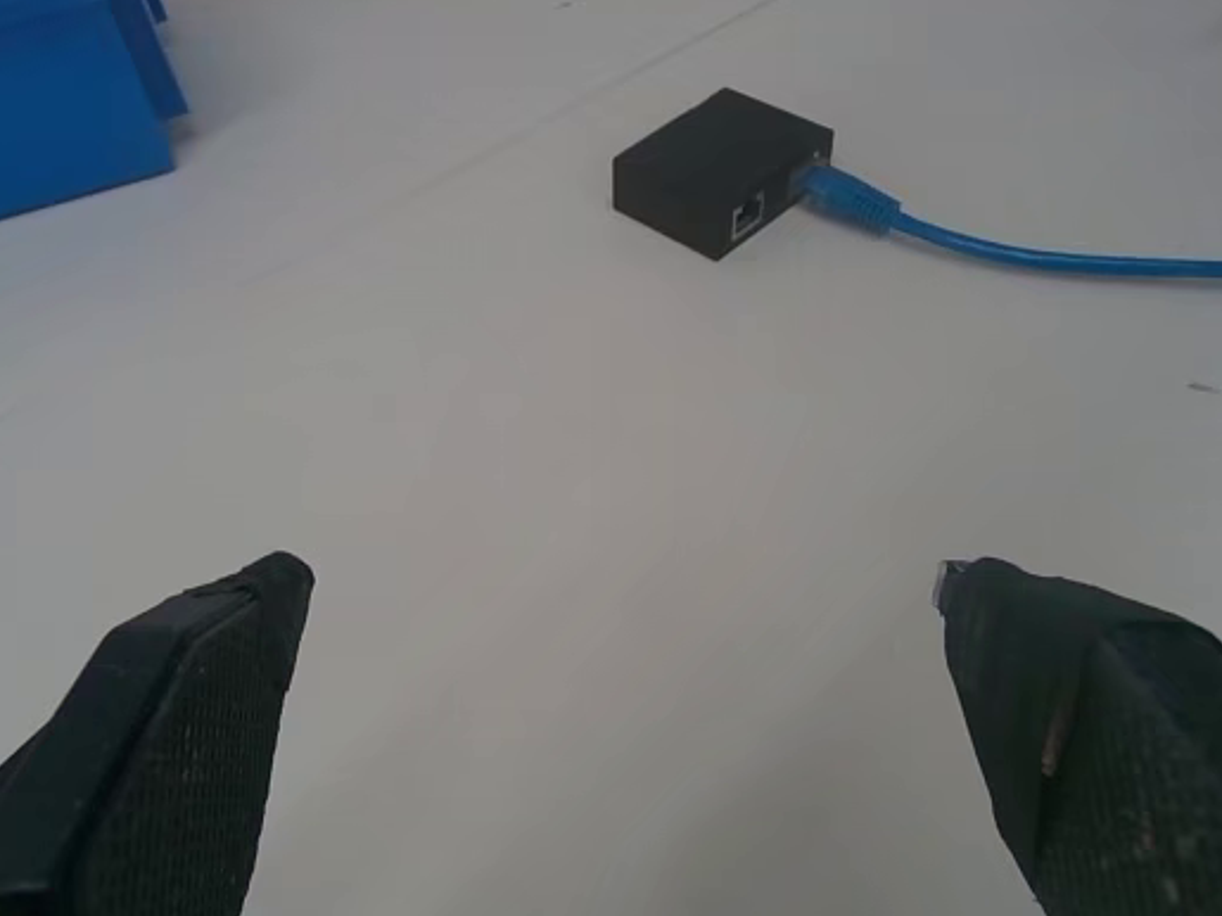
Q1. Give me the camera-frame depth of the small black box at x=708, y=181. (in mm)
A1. 276

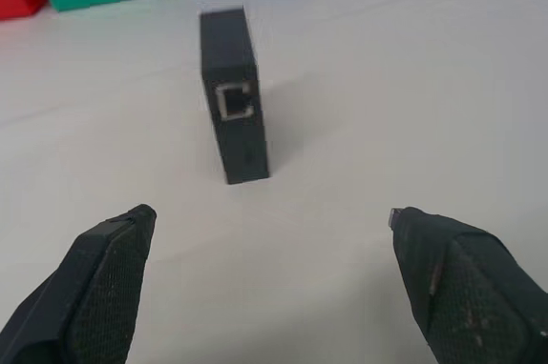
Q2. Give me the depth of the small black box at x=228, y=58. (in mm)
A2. 130

